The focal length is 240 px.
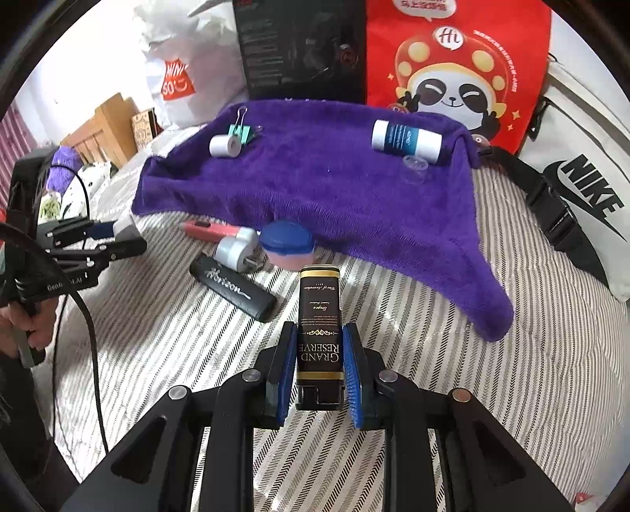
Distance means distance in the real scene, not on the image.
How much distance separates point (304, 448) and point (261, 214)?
6.40 inches

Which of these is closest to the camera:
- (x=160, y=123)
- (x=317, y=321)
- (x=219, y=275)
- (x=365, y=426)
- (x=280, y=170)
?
(x=365, y=426)

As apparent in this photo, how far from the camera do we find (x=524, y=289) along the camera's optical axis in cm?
15.1

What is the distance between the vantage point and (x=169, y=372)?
137 millimetres

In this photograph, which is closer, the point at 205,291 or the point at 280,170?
the point at 205,291

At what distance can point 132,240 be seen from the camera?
0.569 feet

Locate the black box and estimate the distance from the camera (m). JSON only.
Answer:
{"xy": [319, 327], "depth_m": 0.117}

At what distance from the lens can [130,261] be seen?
197 mm

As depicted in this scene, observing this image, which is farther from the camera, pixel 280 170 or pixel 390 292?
pixel 280 170

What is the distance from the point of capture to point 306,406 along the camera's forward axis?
9.8 cm

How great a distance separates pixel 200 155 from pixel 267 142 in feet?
0.298

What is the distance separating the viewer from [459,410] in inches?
2.21

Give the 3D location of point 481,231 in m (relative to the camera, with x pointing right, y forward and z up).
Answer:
(0.149, 0.186, 0.034)

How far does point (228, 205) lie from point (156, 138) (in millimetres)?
408

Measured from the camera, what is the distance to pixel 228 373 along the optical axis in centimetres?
13.8

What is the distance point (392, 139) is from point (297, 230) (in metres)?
0.160

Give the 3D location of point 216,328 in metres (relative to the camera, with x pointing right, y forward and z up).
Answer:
(-0.073, 0.156, -0.042)

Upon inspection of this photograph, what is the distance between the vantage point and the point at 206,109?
0.332 meters
